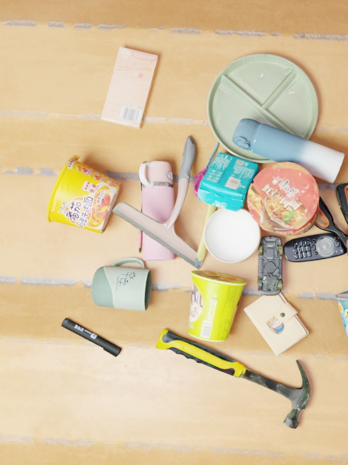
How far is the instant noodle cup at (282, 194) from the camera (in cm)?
115.5
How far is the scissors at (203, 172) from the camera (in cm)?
120.5
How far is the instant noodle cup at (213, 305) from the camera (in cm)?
116.2
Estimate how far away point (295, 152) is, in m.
1.135
